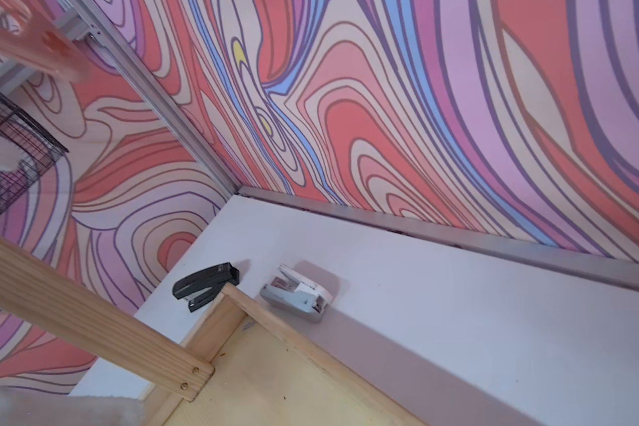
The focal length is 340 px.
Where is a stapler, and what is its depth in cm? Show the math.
Position in the image: (205, 283)
Opposite edges: (180, 299), (236, 268)
Size in pixels = √((236 − 180)² + (299 − 268)²) = 64 px
True size ≈ 10.0 cm
Depth = focal length × true size / size in pixels = 340 × 10.0 / 64 = 53.1 cm
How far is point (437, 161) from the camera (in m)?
0.362
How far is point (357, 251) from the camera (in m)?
0.457
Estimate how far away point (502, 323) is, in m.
0.307
